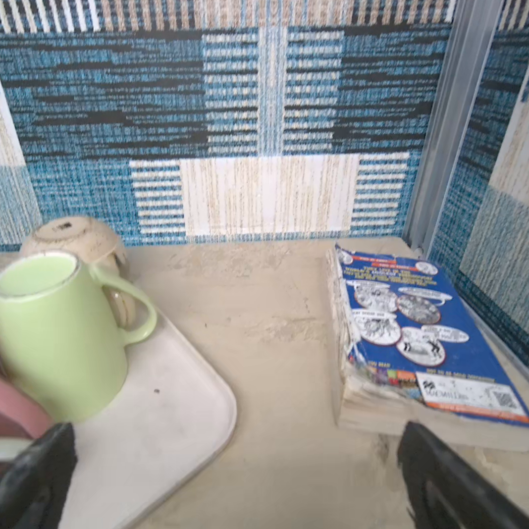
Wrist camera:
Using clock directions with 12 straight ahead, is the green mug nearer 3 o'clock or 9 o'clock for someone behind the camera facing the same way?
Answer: 9 o'clock
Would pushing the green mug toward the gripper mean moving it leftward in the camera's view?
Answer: no
